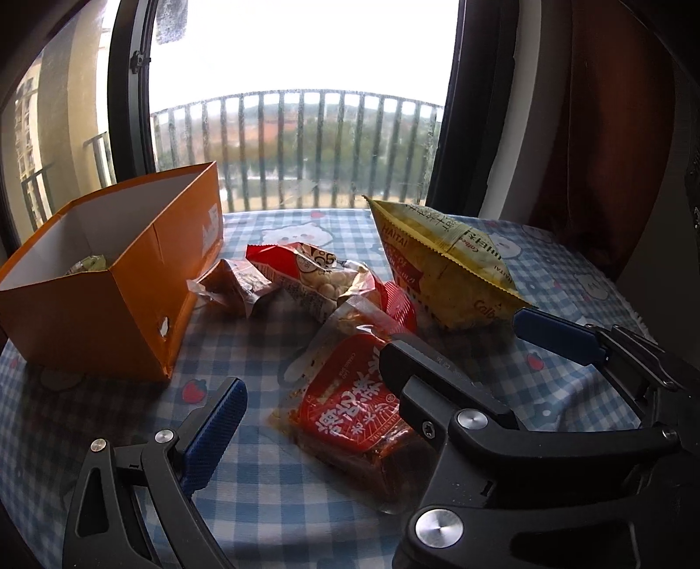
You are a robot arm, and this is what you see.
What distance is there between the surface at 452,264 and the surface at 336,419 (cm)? The distance is about 13.2 cm.
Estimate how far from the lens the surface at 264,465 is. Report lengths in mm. About 146 mm.
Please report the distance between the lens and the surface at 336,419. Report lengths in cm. 15.3 cm from the camera.
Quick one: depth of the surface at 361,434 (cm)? I'd estimate 14.1 cm.
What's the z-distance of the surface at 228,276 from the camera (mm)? It's about 231 mm away.
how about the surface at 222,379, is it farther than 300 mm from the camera no
